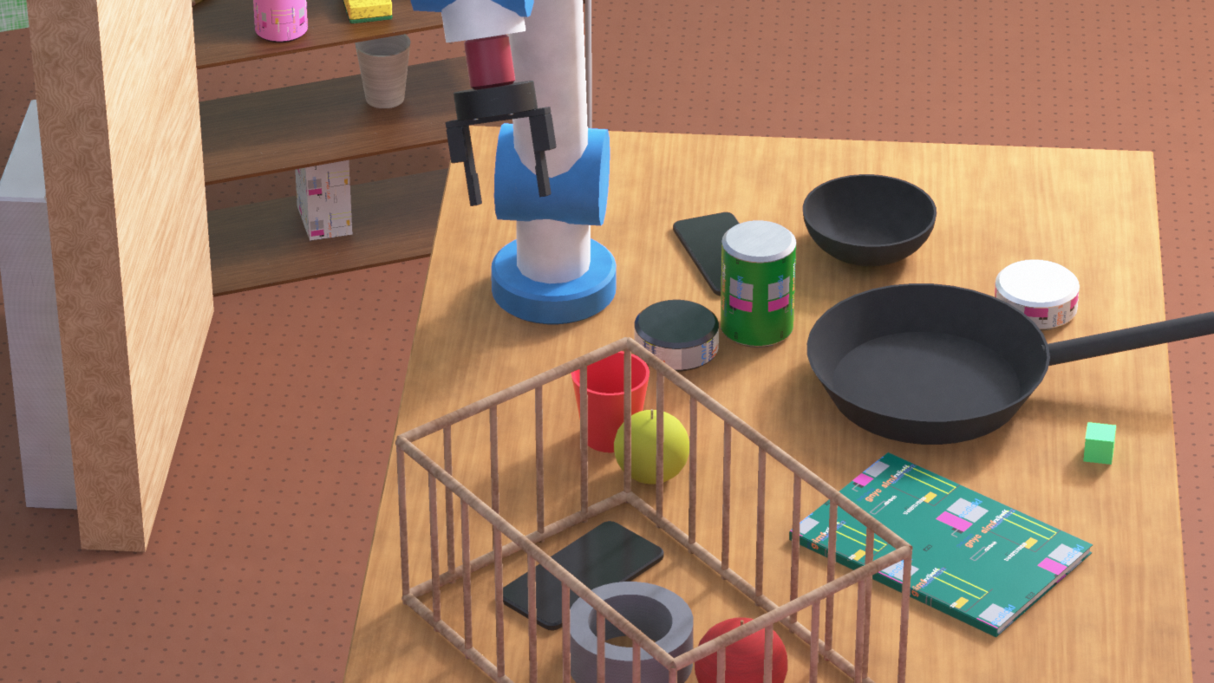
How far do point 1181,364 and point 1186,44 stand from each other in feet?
2.957

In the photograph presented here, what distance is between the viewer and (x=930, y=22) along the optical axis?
6.279m

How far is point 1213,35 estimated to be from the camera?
6.243m

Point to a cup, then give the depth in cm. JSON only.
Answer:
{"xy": [610, 397], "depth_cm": 372.2}

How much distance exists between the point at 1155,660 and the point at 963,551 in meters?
0.220

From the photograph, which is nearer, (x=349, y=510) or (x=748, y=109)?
(x=349, y=510)

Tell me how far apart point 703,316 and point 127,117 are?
122.5 centimetres

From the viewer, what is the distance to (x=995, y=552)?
3.624 metres

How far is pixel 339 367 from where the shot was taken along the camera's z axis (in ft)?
17.994

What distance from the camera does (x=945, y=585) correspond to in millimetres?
3584

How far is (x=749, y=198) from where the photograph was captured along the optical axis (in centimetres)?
414.9

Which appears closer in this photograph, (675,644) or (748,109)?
(675,644)

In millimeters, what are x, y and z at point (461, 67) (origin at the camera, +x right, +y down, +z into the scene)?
(-216, -408, 5781)

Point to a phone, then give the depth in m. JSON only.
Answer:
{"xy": [590, 564], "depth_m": 3.614}

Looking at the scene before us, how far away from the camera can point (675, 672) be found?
10.553 ft

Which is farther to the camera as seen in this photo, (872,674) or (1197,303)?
(1197,303)

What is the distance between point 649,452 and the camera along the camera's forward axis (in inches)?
145.20

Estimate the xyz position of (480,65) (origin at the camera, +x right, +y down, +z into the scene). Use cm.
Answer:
(-11.6, -25.3, 356.2)

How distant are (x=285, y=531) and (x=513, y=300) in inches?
51.15
